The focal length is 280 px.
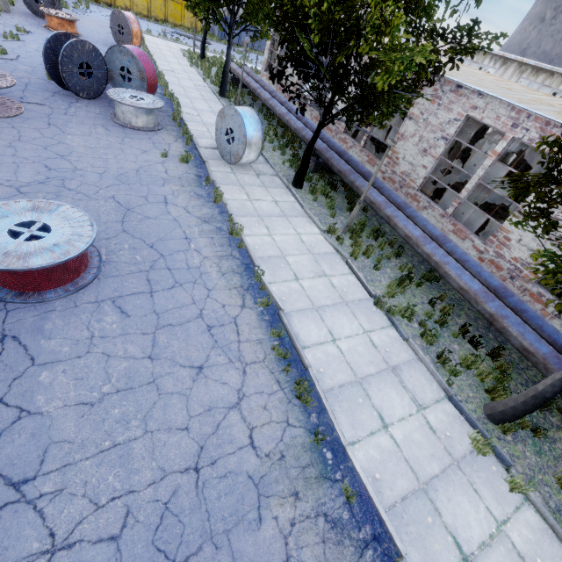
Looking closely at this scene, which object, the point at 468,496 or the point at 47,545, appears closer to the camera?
the point at 47,545

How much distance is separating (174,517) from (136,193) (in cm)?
800

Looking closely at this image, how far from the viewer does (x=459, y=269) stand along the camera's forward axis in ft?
26.7

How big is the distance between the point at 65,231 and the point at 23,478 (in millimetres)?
4059

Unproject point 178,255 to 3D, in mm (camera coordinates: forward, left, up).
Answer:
(7125, 2594, 657)

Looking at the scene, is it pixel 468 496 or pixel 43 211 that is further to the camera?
pixel 43 211

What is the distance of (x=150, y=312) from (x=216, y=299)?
1403mm

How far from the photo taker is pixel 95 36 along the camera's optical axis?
20234 mm

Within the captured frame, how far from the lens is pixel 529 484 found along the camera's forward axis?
5047 mm

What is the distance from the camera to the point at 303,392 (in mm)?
5449

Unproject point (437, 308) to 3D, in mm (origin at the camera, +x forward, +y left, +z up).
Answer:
(8656, -4829, -852)

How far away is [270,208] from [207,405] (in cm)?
713

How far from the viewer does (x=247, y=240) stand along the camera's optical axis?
837 cm

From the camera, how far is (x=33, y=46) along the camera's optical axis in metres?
15.0

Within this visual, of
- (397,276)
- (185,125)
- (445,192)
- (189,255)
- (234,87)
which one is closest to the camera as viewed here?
(189,255)

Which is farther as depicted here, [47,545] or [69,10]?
[69,10]

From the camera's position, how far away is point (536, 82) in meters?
25.3

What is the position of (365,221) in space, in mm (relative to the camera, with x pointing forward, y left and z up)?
(10859, -3275, 2291)

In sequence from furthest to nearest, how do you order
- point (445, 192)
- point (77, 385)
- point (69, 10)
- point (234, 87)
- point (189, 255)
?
1. point (69, 10)
2. point (234, 87)
3. point (445, 192)
4. point (189, 255)
5. point (77, 385)

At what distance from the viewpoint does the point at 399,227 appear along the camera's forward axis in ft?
31.3

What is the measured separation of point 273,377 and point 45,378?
373cm

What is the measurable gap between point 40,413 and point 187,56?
91.9 ft

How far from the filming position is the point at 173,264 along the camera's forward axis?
22.4ft
